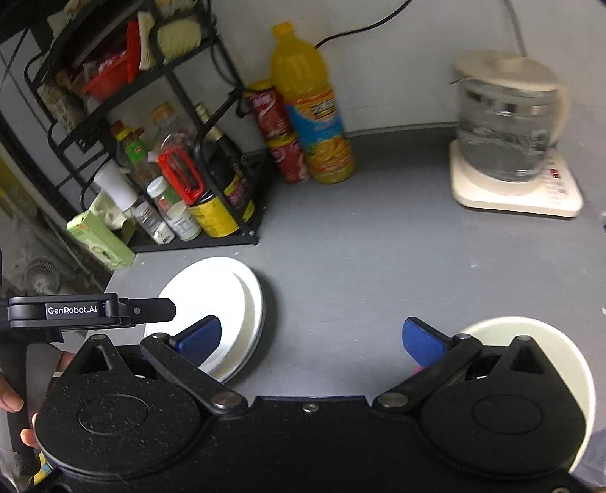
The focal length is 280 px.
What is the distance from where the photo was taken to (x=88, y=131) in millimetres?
470

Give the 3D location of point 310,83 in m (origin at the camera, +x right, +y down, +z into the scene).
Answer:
(-0.001, -0.238, 0.351)

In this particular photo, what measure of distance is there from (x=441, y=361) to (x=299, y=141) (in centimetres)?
43.7

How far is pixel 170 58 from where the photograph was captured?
0.27 meters

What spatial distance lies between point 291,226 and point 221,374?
26.0 centimetres

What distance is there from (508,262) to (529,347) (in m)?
0.29

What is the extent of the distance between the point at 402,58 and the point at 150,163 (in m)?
0.48

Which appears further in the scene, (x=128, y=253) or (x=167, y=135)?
(x=128, y=253)

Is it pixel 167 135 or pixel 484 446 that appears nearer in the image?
pixel 484 446

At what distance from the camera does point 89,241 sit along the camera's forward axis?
0.49 metres

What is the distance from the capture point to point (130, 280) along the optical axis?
1.751 ft

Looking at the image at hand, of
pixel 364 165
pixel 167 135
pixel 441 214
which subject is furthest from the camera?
pixel 364 165

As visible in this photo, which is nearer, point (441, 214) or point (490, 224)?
point (490, 224)

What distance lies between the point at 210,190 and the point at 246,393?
0.29 metres

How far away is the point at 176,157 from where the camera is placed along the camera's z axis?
36.1cm

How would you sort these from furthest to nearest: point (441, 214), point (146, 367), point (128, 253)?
point (128, 253), point (441, 214), point (146, 367)

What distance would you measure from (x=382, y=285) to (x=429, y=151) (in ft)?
0.95

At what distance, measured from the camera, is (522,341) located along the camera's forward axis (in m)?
0.07

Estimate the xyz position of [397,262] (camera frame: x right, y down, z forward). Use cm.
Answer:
(11.4, 1.5, 35.8)

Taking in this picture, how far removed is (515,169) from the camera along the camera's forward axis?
0.29m

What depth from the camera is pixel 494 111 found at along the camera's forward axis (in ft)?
0.82

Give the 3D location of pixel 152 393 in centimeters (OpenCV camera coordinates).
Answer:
(-3.7, 3.3, 5.2)

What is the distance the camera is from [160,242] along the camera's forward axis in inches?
20.78
